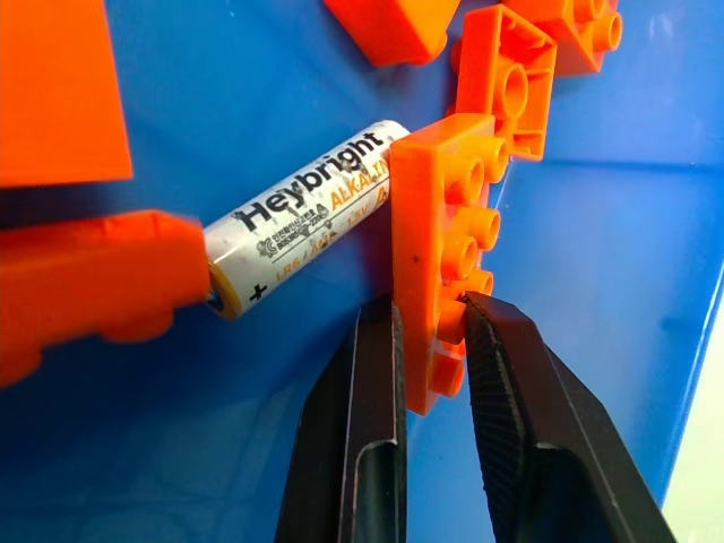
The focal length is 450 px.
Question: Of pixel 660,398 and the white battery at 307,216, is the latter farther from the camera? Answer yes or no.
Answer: no

